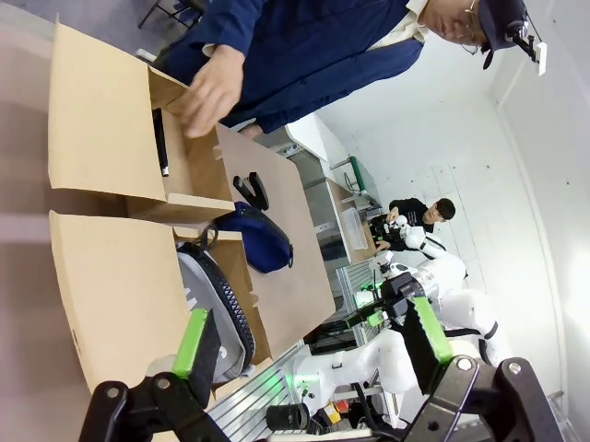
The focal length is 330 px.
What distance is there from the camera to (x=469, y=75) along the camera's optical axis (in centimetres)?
287.8

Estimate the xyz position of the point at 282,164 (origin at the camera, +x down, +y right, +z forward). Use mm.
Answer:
(-217, -44, 1163)

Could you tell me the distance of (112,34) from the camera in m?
1.27

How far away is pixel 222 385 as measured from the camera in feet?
1.41

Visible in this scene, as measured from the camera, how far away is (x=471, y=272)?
301.1cm

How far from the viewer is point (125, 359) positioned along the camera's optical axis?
27.6 centimetres

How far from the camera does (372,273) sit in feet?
8.57

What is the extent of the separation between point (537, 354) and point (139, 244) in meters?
3.71

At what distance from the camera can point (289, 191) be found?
114.1 cm

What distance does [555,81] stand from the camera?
2.02 meters

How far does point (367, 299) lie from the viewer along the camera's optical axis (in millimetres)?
2050

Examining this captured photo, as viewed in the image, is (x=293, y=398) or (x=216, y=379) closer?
(x=216, y=379)

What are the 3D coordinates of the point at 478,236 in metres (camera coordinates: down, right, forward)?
(0.104, 1.850, 3.024)

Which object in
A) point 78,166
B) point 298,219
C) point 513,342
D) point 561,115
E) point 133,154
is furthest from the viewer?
point 513,342

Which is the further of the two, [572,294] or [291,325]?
[572,294]

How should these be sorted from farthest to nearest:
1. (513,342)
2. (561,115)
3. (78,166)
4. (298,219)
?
(513,342)
(561,115)
(298,219)
(78,166)

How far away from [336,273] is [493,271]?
75.54 inches

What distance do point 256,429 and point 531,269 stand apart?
3172mm

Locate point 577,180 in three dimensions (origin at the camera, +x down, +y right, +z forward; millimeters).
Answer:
(-384, 2410, 2103)

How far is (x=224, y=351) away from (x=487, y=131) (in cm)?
364.8

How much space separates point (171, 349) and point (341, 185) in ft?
7.01

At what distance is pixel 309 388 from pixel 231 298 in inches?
26.60

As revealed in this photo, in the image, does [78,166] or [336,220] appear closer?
[78,166]
